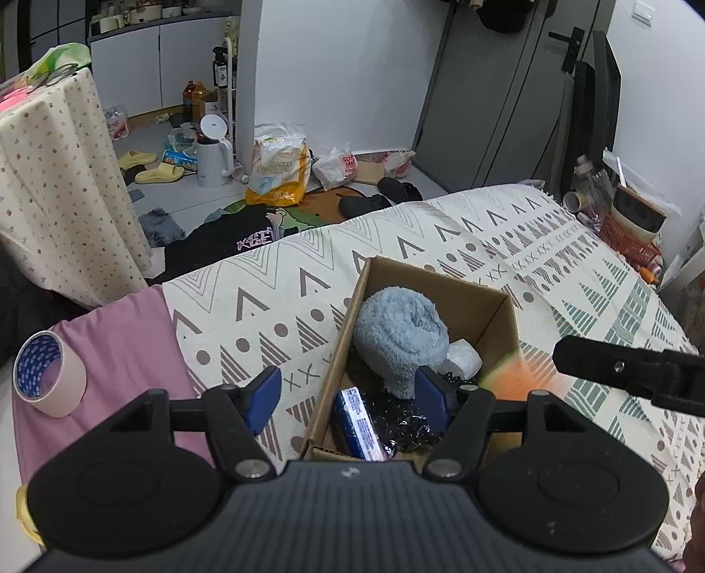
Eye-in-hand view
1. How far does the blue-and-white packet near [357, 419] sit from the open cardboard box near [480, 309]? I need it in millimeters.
175 mm
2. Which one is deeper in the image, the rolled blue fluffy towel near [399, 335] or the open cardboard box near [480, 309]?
the open cardboard box
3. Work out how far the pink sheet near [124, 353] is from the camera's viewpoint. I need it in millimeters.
293 mm
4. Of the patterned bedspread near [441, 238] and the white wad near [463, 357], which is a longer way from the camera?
the patterned bedspread
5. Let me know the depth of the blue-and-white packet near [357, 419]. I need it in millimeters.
240 mm
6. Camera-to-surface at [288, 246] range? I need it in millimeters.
439 mm
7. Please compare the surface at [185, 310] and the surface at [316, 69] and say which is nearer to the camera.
the surface at [185, 310]
